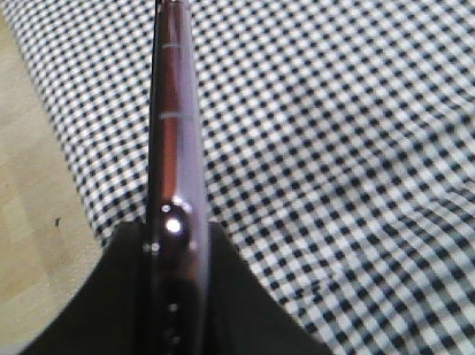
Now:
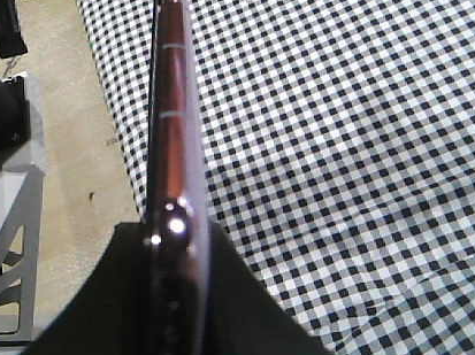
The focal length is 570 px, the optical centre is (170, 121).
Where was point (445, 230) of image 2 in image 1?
[378, 202]
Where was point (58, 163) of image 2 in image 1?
[20, 194]
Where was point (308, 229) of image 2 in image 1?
[252, 219]
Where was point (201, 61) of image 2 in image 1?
[136, 72]
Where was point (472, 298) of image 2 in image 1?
[403, 262]
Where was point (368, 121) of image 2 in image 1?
[296, 108]
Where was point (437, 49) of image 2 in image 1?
[353, 34]
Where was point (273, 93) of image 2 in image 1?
[207, 95]
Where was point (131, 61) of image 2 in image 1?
[70, 81]
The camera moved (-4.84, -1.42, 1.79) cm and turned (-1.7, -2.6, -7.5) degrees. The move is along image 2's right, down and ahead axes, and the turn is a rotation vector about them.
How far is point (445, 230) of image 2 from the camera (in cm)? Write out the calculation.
Same point in image 1: (378, 202)
Lens distortion: small
With the camera's turn undone = (378, 202) rotated by (1.7, 2.6, 7.5) degrees = (395, 215)
Shift in x = 395 − 445 = -50 px
Pixels from centre = 395 − 170 = 225 px
Depth = (focal length × move right − pixels from centre × move ahead) / shift = (570 × (-4.84) − 225 × 1.79) / (-50) = (-2758.8 − 402.75) / (-50) = -3161.55 / (-50) = 63.2 cm
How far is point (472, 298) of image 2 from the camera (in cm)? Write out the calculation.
Same point in image 1: (403, 262)
Lens distortion: too large to triangulate
Depth by eye ≈ 54.9 cm
